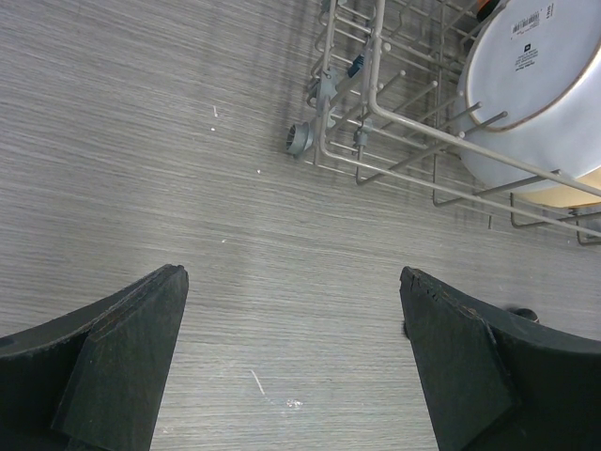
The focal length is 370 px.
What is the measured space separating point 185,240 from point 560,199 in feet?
1.088

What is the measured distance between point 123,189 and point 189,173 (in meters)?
0.054

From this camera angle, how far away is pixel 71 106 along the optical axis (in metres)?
0.292

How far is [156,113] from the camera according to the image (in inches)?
12.41

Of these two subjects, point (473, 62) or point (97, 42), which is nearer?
point (97, 42)

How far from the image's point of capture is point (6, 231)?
265mm

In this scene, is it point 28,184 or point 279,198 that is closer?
point 28,184

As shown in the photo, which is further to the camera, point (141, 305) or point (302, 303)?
point (302, 303)

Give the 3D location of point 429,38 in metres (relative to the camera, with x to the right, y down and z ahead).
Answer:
(0.153, -0.225, 0.436)

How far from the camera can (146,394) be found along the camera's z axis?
0.110 meters

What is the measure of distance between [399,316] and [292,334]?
0.117 meters

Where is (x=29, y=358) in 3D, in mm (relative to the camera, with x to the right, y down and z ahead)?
(-47, 23, 63)

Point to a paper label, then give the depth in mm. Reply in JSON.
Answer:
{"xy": [528, 49], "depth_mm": 290}

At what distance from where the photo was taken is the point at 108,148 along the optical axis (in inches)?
11.71

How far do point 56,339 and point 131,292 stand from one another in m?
0.036

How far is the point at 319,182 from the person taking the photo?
36.4 cm

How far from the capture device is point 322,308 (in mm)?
347

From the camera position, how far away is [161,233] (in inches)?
11.95
